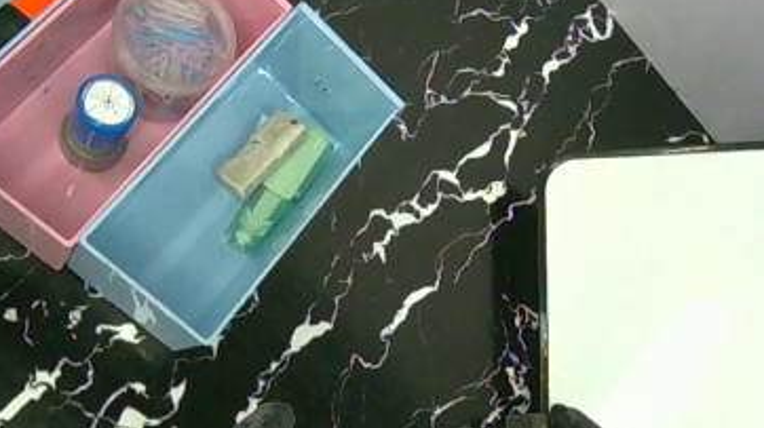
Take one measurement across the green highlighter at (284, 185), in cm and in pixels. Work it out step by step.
Real size ≈ 8.4 cm
Opposite edges: (234, 247), (325, 136)
Size in pixels = √((325 − 234)² + (247 − 136)²) = 144 px
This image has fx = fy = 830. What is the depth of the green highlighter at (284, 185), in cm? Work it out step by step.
Depth = focal length × real size ÷ size in pixels = 830 × 8.4 ÷ 144 = 48.4 cm
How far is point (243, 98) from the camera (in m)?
0.474
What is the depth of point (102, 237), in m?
0.430
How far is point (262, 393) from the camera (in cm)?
46.2
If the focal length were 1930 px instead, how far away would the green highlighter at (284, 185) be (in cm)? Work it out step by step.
Depth = focal length × real size ÷ size in pixels = 1930 × 8.4 ÷ 144 = 112.6 cm
